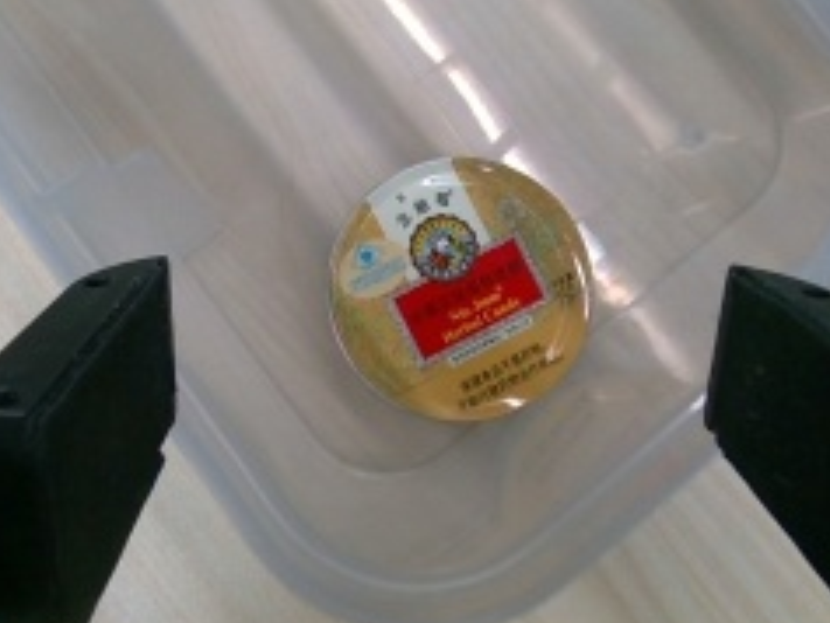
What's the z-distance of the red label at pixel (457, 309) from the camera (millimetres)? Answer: Roughly 200 millimetres.
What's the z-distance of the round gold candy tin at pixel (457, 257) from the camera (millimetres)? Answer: Roughly 201 millimetres.
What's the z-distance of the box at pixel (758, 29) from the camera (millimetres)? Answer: Roughly 243 millimetres.
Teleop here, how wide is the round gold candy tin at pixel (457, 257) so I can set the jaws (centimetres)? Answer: Roughly 6.7 centimetres.
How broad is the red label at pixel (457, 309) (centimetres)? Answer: Roughly 1.6 centimetres.
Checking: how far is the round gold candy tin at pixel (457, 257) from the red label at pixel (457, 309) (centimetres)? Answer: Roughly 1.4 centimetres.
